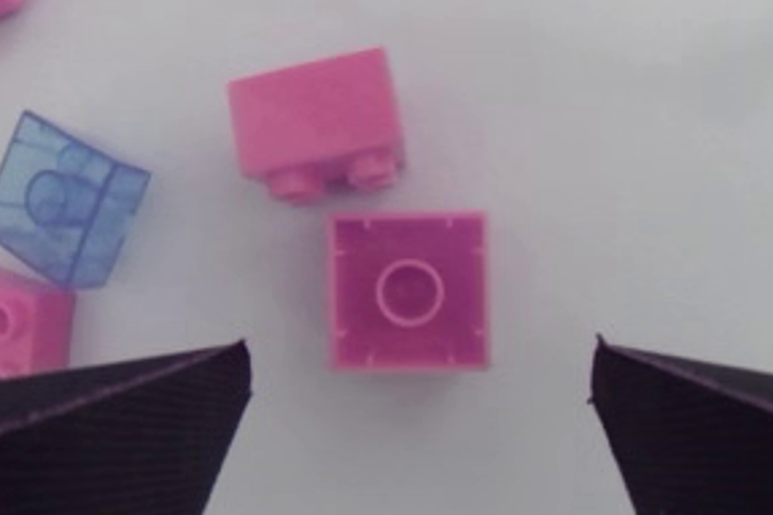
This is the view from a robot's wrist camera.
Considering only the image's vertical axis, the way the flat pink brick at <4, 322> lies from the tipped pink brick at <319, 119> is down.
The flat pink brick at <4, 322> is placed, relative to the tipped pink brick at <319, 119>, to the left in this shot.
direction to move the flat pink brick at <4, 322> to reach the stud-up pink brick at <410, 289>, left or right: right
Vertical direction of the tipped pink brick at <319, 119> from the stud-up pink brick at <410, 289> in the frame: up
